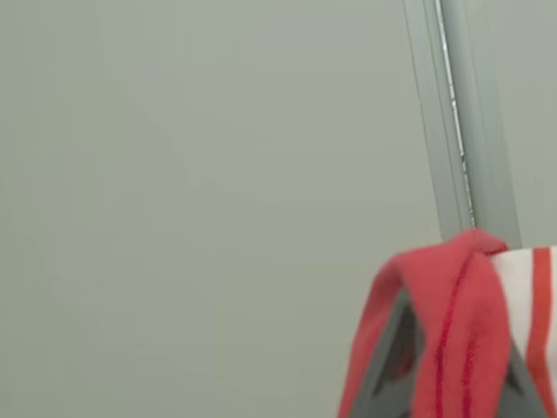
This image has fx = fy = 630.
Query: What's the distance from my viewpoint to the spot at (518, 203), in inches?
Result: 20.0 inches
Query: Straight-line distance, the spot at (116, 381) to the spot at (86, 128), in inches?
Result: 7.4 inches
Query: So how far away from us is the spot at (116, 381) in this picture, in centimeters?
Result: 49.1 centimeters
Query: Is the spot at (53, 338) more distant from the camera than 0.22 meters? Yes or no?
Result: yes
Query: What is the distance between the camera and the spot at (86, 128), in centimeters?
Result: 52.1 centimeters
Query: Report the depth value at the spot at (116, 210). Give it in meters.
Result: 0.511 meters
